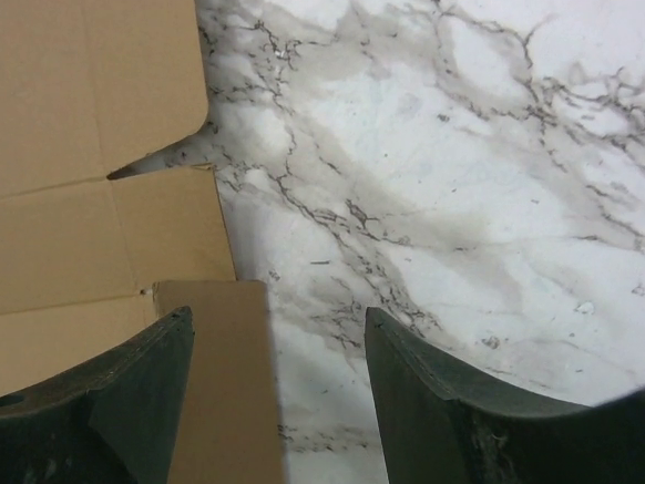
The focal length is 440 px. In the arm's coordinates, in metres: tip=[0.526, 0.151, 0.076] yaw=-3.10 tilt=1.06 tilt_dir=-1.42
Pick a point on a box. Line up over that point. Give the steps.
Box: at (62, 86)
Where the gripper would land: (305, 324)
Gap right in the picture ≈ -0.121 m
Gap up in the picture ≈ 0.123 m
Picture right, in the arm's axes = (cos(yaw), sin(yaw)) = (cos(-3.10), sin(-3.10)) = (-0.999, -0.042)
Picture up, in the arm's axes = (-sin(yaw), cos(yaw)) = (0.042, -0.999)
Move = gap right * picture right + gap up * picture up = -0.121 * (-0.999, -0.042) + 0.123 * (0.042, -0.999) = (0.126, -0.118) m
Goal = tip + move = (0.526, 0.151) + (0.126, -0.118) = (0.652, 0.033) m
Length of the move = sqrt(0.126^2 + (-0.118)^2) = 0.173 m
Already lined up (within 0.02 m)? 0.173 >= 0.02, so no
